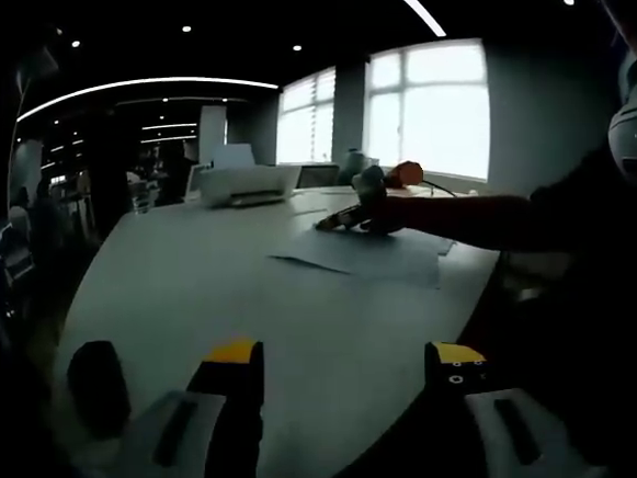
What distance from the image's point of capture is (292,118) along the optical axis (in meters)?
4.108

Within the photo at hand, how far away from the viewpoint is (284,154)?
4476mm

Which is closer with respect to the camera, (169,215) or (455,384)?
(455,384)

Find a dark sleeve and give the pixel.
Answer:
[584,209]

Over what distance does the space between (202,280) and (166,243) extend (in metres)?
0.229

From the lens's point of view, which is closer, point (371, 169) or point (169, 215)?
point (371, 169)

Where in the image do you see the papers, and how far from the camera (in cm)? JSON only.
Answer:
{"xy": [363, 253], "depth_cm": 42.2}

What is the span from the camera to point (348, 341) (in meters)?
0.208

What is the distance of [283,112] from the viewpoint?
14.124ft

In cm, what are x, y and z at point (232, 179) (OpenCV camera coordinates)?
(-34.0, -23.3, 84.7)

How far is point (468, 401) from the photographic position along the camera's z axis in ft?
0.154

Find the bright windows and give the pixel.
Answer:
(440, 111)

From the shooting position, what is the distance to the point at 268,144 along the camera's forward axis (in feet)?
16.064

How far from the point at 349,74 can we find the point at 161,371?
150.70 inches

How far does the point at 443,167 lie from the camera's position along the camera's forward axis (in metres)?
2.251

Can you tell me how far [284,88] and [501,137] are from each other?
13.782 ft

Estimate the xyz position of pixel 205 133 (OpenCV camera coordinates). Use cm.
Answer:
(-276.9, -251.2, 467.4)

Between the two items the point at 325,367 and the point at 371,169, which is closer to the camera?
the point at 325,367

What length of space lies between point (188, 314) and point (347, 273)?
0.232 metres

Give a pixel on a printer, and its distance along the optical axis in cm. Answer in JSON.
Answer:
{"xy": [248, 182], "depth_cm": 90.7}

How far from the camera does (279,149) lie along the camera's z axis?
461.6 cm

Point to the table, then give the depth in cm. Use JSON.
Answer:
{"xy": [186, 292], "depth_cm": 27.6}
